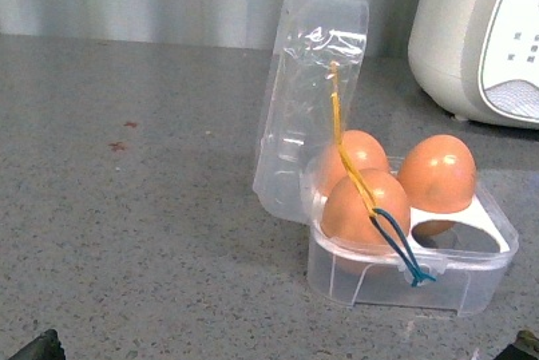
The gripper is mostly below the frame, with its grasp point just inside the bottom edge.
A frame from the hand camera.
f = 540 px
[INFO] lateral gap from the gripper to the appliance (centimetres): right: 22.9
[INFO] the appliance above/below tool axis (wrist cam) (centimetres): up: 0.9
